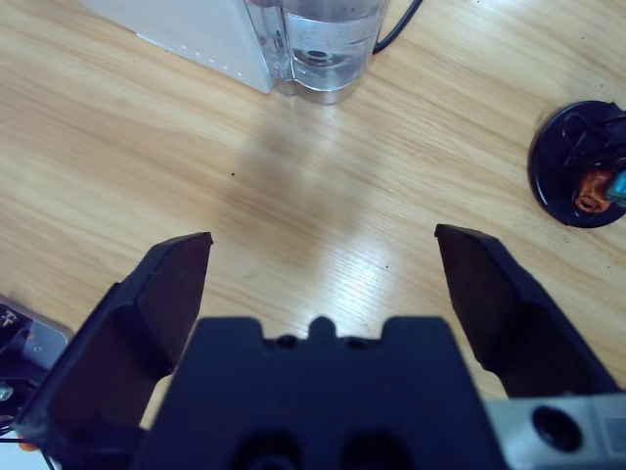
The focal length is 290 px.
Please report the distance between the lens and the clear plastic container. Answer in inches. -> 7.0
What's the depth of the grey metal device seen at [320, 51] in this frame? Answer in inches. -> 7.0
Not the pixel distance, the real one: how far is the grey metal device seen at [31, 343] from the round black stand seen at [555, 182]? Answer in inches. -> 19.4
